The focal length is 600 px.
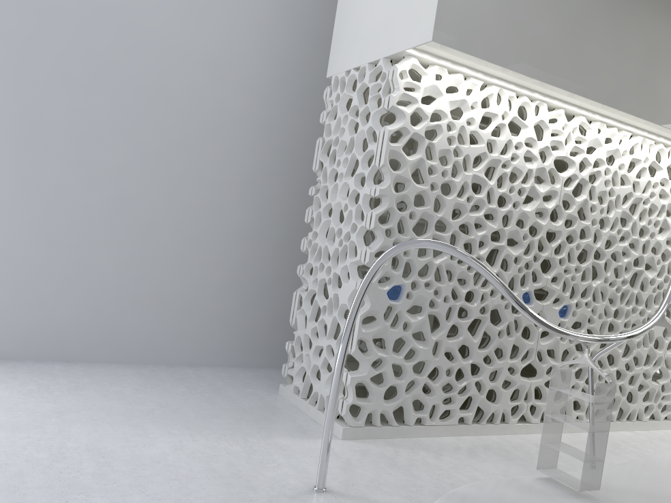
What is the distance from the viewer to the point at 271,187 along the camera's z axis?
6767 mm

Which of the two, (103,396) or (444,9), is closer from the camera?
(444,9)

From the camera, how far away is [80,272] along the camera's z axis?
19.3 feet

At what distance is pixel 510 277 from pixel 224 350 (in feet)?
10.4

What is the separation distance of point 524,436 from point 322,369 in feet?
6.86

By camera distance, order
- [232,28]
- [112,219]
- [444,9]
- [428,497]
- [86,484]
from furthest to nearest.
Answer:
[232,28], [112,219], [444,9], [428,497], [86,484]

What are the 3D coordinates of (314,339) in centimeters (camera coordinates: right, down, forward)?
(-19, 79, 544)

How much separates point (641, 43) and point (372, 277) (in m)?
3.75

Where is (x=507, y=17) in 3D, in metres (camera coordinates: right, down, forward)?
(1.34, -1.84, 4.74)

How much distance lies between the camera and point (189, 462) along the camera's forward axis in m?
3.91

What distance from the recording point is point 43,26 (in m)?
5.55

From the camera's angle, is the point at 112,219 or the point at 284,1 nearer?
the point at 112,219

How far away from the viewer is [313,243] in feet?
18.6

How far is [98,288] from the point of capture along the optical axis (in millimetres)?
5984

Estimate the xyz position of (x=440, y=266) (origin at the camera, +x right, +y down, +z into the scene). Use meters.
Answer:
(0.90, 0.12, 5.16)

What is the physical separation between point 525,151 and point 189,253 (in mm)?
3512

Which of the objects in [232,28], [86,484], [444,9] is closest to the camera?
[86,484]

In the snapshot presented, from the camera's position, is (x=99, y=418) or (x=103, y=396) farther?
(x=103, y=396)

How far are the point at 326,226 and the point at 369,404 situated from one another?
1639mm

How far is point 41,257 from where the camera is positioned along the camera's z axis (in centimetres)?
572

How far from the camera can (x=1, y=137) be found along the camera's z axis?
215 inches

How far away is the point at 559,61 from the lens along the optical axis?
16.6 feet

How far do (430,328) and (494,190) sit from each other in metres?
1.36
